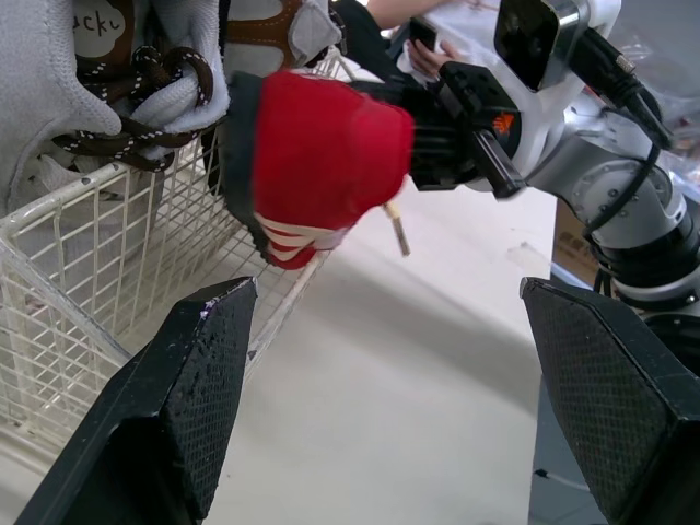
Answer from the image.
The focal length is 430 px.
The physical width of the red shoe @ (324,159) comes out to 6.5 centimeters.
